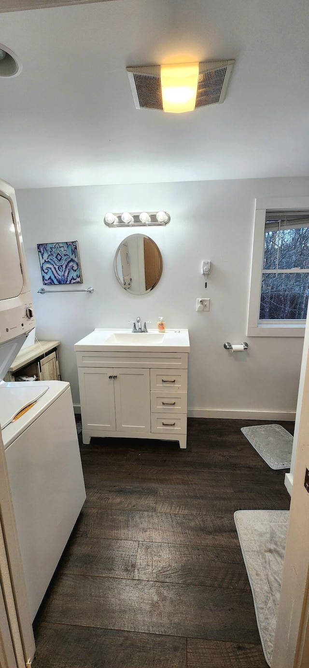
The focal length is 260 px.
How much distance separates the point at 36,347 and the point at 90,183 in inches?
63.6

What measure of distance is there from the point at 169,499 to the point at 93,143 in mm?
2341

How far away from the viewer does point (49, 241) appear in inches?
100

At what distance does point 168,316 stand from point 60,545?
1.89 meters

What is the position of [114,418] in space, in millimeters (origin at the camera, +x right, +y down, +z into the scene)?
(-349, 739, 2268)

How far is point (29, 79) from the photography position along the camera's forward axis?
42.0 inches

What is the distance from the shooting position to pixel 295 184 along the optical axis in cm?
224

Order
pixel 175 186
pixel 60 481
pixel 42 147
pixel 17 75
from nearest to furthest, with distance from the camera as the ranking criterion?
1. pixel 17 75
2. pixel 60 481
3. pixel 42 147
4. pixel 175 186

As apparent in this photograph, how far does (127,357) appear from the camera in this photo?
2143mm

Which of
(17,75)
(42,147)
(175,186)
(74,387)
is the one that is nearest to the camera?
(17,75)

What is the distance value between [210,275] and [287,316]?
0.87 m

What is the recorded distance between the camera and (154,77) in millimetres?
1081

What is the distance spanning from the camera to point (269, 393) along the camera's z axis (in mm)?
2641

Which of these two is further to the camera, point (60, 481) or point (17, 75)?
point (60, 481)

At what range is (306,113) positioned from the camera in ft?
4.37

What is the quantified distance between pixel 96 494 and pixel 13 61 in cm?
231

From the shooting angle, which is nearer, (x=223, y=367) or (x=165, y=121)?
(x=165, y=121)

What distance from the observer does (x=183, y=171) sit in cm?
212

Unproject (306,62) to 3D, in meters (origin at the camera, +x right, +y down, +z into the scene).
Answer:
(0.59, -1.06, 1.01)

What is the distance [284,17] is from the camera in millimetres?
830

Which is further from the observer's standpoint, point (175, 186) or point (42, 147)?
point (175, 186)

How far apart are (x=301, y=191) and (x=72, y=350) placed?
2.63 meters

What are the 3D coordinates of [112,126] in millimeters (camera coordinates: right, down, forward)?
(-228, -1135, 1416)
